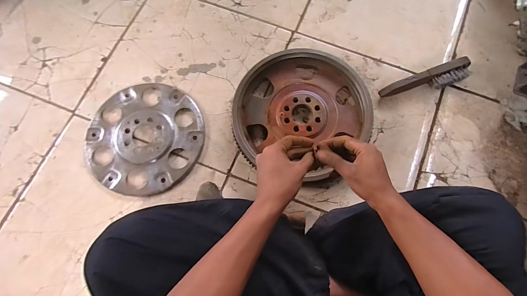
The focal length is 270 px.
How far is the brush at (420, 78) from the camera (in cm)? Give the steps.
Edges: (380, 97), (471, 63)
Real size parallel to the image plane ≈ 24.1 cm
Size in pixels = sqrt((471 - 380)^2 + (97 - 63)^2) = 97 px
Distance from the camera = focal length * real size / size in pixels = 270 * 24.1 / 97 = 67.1 cm
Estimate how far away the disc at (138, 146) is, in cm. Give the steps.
Edges: (85, 140), (205, 140)
Real size parallel to the image plane ≈ 28.4 cm
Size in pixels = 205 - 85 = 120 px
Distance from the camera = focal length * real size / size in pixels = 270 * 28.4 / 120 = 63.9 cm
